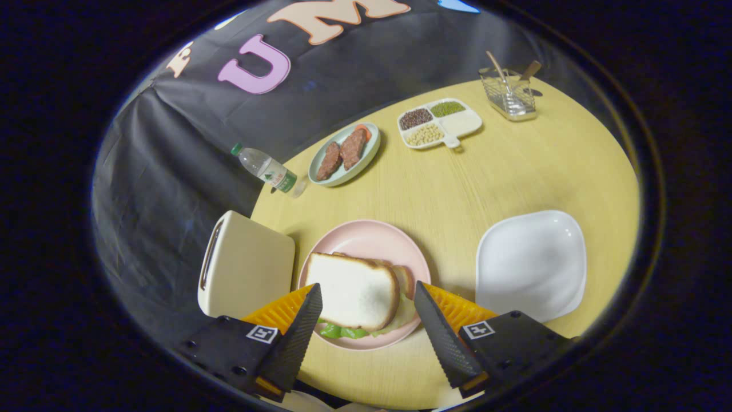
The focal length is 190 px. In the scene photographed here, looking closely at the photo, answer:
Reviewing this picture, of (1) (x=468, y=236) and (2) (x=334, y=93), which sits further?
(2) (x=334, y=93)

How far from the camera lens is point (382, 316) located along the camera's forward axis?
0.549 feet

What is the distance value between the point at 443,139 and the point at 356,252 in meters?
0.244

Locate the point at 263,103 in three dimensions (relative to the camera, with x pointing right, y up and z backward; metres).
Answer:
(-0.390, 0.462, -0.486)

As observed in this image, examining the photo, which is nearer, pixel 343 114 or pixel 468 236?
pixel 468 236

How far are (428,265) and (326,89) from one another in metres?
0.628

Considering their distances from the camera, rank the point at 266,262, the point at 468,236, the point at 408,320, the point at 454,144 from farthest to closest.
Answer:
the point at 266,262 → the point at 454,144 → the point at 468,236 → the point at 408,320

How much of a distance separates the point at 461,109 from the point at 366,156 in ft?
0.728

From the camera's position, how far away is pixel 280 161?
786 mm

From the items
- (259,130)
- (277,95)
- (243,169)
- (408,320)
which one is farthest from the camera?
(243,169)

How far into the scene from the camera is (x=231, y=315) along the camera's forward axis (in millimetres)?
187

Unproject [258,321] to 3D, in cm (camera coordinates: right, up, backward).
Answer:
(-6.3, -6.9, -7.3)

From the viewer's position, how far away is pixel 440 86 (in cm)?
42.3

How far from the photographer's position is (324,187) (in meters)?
0.424

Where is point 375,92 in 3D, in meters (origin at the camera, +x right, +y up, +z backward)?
(0.016, 0.442, -0.480)

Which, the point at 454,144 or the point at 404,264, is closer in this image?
the point at 404,264

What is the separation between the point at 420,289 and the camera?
0.419ft

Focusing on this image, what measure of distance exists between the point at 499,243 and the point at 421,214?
0.117 metres

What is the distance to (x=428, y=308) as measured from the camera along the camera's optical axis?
105 millimetres

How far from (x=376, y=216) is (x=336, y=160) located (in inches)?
8.28

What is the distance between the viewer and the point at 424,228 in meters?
0.241

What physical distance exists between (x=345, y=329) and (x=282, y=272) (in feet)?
0.582

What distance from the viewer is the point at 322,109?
54.9cm
